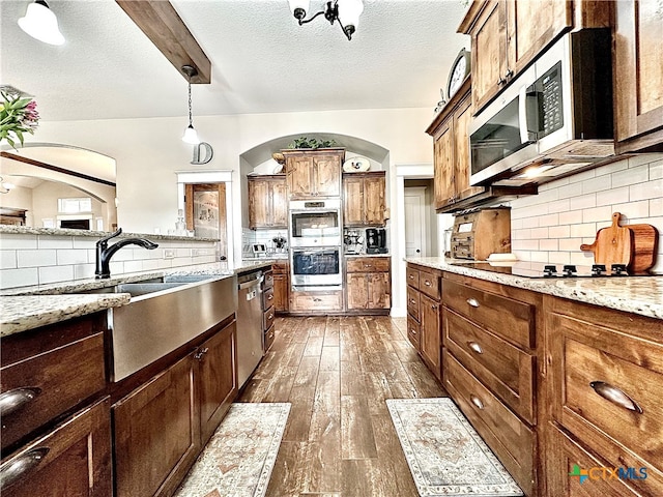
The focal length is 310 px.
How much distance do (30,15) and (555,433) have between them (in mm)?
3721

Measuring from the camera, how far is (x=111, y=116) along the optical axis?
4.62 meters

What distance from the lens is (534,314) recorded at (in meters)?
1.09

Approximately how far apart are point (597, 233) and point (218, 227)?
5.12 metres

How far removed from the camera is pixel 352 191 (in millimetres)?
4969

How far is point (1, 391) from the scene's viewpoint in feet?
1.94

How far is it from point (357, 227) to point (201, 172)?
8.29ft

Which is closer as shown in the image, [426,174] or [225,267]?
[225,267]

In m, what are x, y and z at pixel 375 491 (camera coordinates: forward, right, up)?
(1.28, 0.18, -0.99)

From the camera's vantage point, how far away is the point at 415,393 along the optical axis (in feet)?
6.98

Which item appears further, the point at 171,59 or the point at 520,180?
the point at 171,59

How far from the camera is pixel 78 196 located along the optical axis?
8.39m

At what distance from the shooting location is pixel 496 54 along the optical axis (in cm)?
166

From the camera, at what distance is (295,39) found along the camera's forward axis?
9.88 feet

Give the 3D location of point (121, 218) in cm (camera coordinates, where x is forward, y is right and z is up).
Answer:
(477, -318, 45)

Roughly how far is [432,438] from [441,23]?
3.29 meters

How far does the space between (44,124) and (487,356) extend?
639cm

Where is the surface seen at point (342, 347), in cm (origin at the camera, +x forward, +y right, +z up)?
(318, 11, -100)

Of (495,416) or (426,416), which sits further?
(426,416)

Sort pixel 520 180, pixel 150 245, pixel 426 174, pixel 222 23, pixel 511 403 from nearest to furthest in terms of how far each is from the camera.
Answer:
pixel 511 403 < pixel 150 245 < pixel 520 180 < pixel 222 23 < pixel 426 174

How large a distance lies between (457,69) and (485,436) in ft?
8.23

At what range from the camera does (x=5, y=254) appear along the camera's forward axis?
1188 millimetres

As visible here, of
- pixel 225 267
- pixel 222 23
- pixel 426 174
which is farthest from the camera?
pixel 426 174
